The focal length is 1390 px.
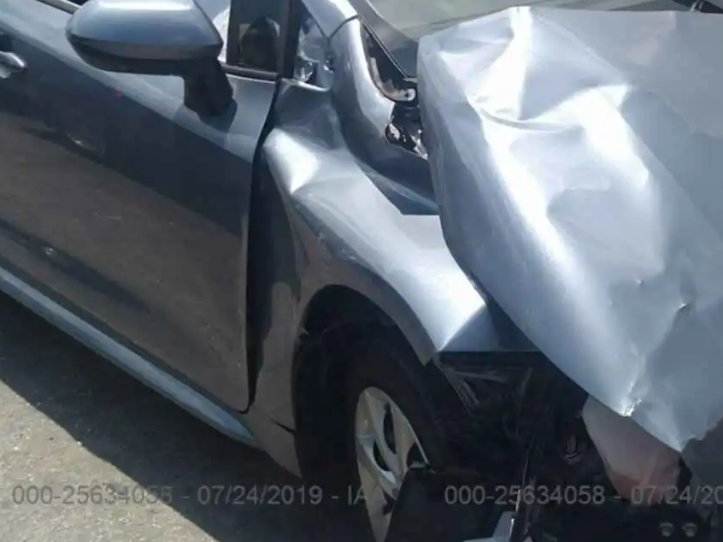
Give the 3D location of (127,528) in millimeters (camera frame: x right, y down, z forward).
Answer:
(-577, 636, 3517)

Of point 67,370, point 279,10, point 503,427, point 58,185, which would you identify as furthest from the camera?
point 67,370

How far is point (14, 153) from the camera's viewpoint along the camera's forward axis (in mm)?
3819

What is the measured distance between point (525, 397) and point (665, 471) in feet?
1.09

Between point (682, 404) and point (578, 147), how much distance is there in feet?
1.66

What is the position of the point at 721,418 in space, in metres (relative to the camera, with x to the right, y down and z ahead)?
(0.55, 0.22, 2.10)

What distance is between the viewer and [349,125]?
285 cm

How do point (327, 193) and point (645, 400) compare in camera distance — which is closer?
point (645, 400)

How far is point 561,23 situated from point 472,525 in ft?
3.14

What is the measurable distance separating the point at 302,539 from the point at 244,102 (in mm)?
1067

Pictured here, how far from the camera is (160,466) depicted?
3.77 meters

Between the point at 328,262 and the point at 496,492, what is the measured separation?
0.58 m

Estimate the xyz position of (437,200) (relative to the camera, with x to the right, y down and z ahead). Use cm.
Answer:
(14, -13, 254)

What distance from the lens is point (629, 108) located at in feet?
7.93

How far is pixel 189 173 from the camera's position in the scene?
10.4 ft

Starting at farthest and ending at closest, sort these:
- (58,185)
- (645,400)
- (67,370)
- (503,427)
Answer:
(67,370)
(58,185)
(503,427)
(645,400)

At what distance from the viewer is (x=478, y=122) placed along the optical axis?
2440 mm

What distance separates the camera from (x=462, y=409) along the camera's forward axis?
8.54 feet

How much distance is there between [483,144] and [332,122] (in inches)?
22.4

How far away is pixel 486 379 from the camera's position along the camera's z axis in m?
2.45

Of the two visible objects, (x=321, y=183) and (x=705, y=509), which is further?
(x=321, y=183)

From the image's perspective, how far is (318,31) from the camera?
9.75 feet

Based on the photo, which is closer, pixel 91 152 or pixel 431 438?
pixel 431 438
